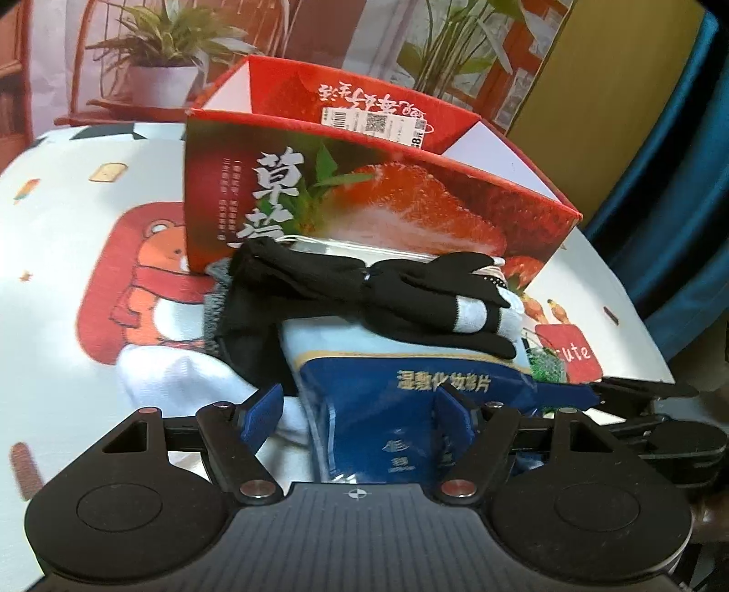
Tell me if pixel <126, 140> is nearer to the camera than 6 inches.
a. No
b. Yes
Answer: a
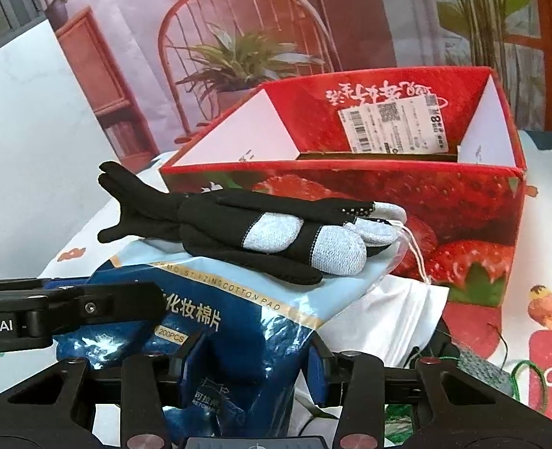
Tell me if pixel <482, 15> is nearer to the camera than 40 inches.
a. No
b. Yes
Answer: b
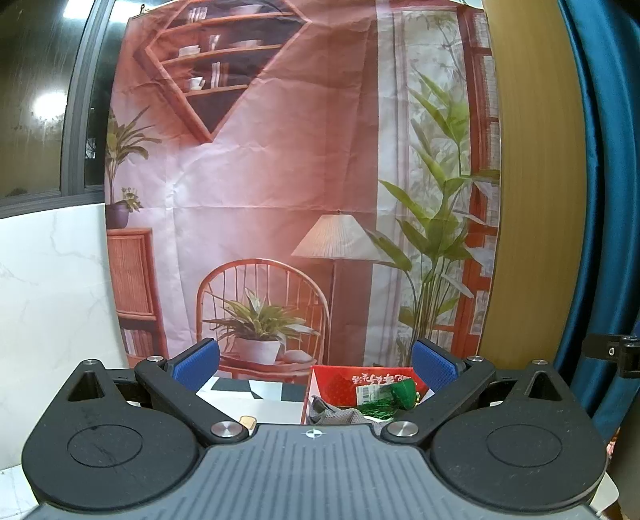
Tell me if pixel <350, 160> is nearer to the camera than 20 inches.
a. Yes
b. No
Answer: b
